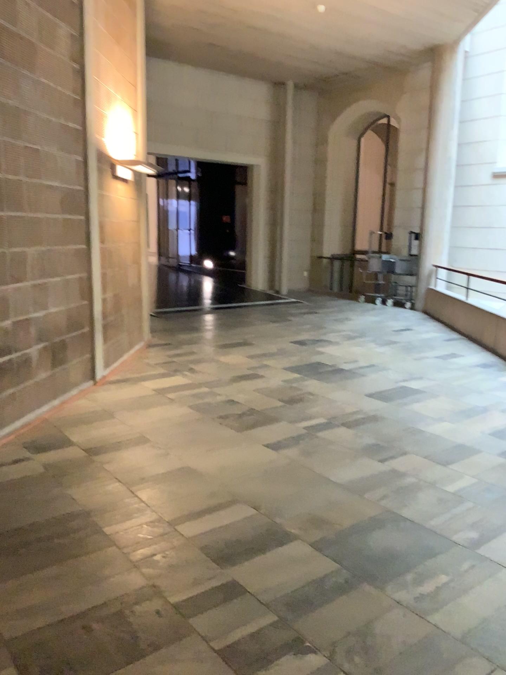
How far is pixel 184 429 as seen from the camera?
14.0ft

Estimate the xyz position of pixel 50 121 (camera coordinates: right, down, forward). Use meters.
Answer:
(-1.59, -1.67, 4.40)

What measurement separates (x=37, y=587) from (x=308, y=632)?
3.75ft

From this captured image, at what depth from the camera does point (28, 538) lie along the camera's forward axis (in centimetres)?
274

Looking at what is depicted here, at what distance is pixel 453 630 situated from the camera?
2.17 meters

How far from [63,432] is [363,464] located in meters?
2.16

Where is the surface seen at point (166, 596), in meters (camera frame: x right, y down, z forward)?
(-0.36, 1.08, 2.33)

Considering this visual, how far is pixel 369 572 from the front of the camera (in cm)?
251

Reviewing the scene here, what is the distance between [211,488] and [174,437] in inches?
33.8

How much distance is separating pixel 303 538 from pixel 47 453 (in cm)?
189

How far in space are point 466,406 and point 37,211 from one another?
3859 mm

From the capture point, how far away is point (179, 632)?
2.12 m

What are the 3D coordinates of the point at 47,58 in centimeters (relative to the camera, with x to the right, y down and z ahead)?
(-159, -213, 432)

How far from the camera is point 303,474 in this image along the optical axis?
3514 mm

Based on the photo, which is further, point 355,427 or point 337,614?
point 355,427

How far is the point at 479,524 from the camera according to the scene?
2930 millimetres

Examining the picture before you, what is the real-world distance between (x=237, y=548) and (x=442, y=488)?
1374 mm

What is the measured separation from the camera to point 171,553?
262 cm

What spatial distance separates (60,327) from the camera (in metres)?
4.76
